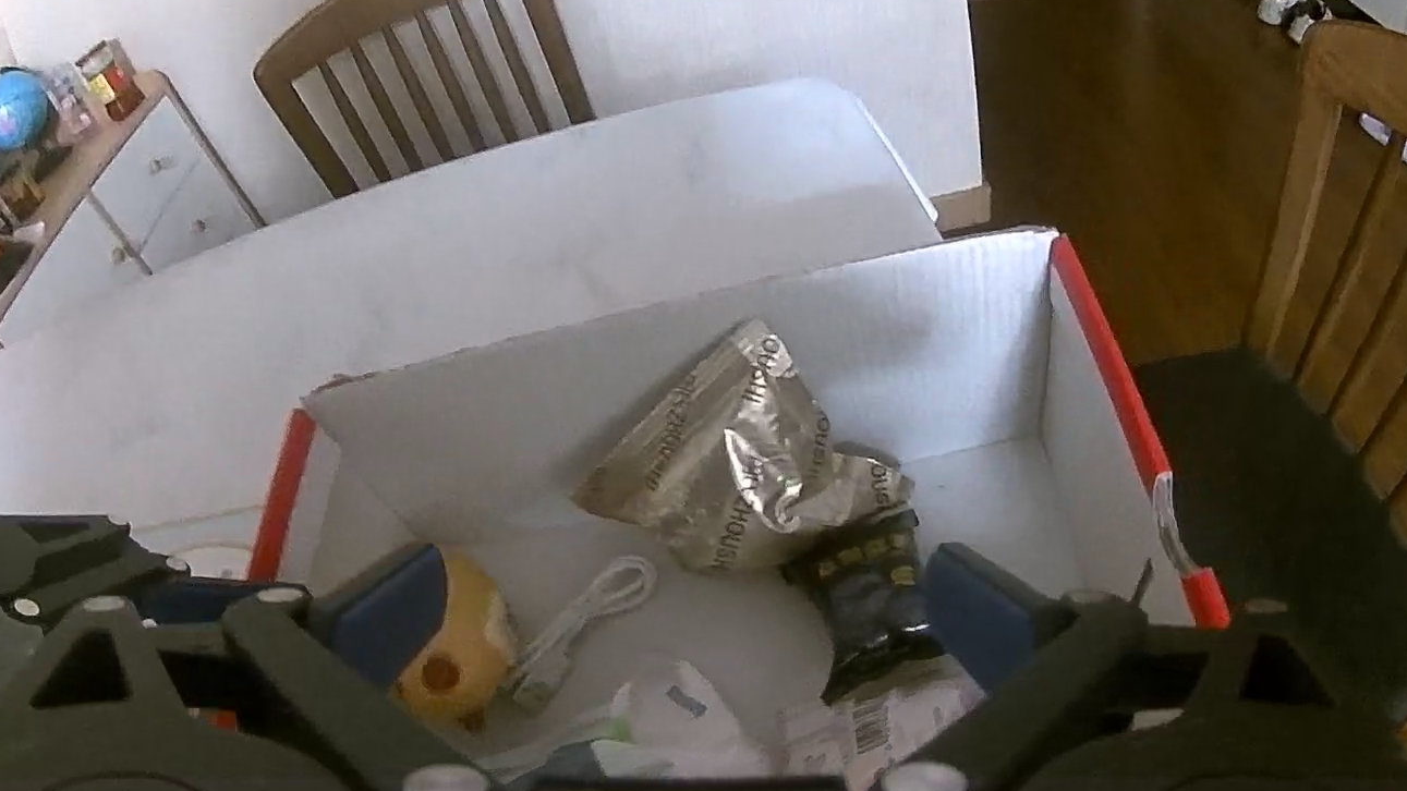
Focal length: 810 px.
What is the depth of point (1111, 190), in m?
1.47
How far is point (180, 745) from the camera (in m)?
0.05
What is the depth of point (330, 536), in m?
0.28
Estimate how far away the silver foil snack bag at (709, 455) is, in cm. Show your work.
True span ≈ 7.5 cm
Endpoints: (658, 399), (800, 554)
Span in the image = sqrt((800 - 658)^2 + (554 - 399)^2) = 210 px
Depth = focal length * true span / span in the image = 810 * 7.5 / 210 = 28.9 cm
